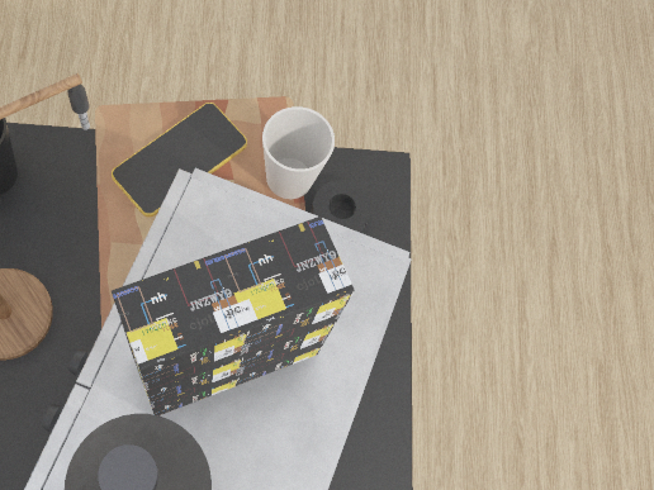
how far away is the surface at (529, 134) from the camera in this shot
(Unit: meters)
2.13
The surface at (200, 58) or the surface at (211, 191): which one is farther away from the camera?
surface at (200, 58)
How far are the surface at (200, 58) and the surface at (432, 117) from each other in meters?
0.59
Does the surface at (164, 146) appear closer to the camera than the surface at (432, 117) in this picture?
Yes
Find the distance between the surface at (582, 458) and the camera. (Unit: meters)
1.86
What's the distance from my viewpoint to the surface at (102, 50) in meters?
2.05
